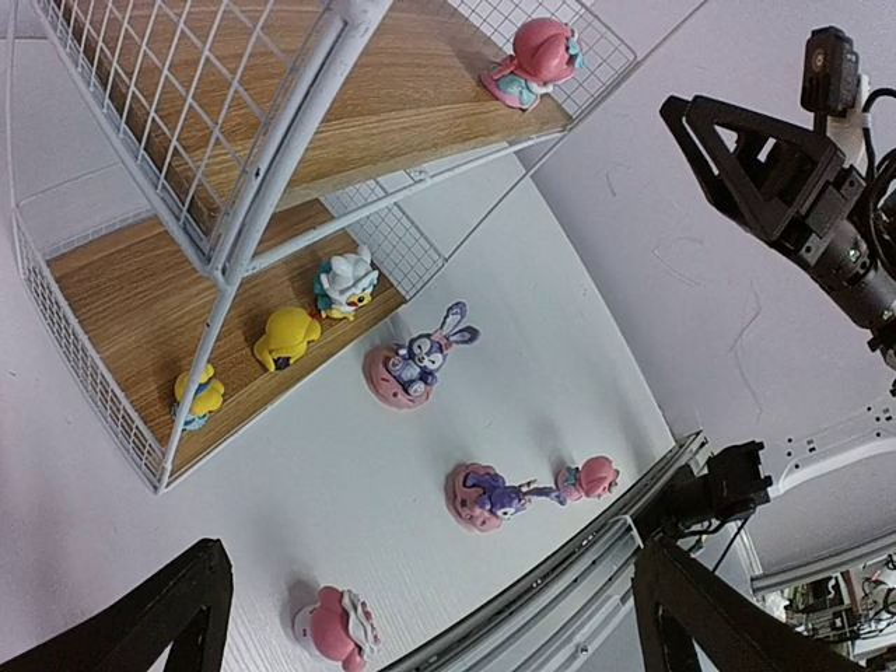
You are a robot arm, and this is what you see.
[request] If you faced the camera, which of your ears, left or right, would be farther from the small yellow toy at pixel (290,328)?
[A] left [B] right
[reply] [A] left
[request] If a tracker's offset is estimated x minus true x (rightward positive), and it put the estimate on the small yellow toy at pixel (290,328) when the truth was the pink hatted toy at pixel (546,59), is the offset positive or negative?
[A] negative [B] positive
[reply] [A] negative
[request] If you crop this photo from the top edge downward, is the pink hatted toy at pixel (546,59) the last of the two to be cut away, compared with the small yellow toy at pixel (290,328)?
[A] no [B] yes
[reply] [A] no
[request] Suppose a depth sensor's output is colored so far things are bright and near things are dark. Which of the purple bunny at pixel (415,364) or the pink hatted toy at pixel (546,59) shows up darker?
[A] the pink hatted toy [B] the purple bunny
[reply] [A] the pink hatted toy
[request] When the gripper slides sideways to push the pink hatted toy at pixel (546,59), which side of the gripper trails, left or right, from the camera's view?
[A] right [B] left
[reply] [B] left
